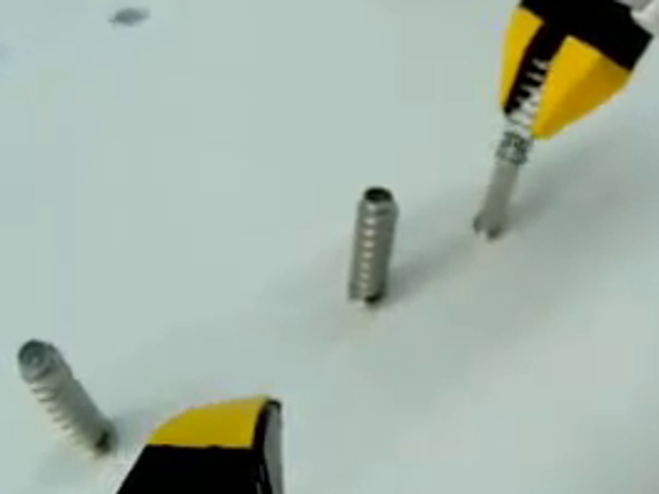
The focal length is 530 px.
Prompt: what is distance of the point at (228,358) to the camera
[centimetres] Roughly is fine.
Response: 21 centimetres

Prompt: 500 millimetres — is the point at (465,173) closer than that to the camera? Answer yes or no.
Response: Yes

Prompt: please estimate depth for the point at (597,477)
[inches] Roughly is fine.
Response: 7 inches

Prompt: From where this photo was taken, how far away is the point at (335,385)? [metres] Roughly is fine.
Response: 0.20 metres

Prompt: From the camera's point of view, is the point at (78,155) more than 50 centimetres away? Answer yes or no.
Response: No

